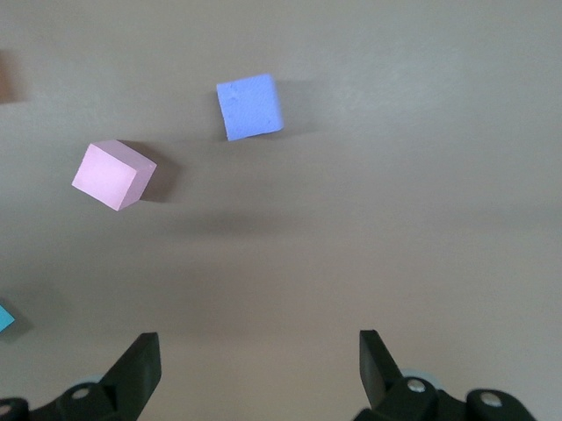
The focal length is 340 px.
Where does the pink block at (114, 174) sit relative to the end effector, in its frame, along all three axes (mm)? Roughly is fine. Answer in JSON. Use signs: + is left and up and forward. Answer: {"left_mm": 185, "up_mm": 76, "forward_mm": 246}
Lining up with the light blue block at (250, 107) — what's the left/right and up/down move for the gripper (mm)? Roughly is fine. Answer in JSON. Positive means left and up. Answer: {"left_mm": 22, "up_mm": 148}
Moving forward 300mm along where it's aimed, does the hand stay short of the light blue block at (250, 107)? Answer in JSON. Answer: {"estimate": false}
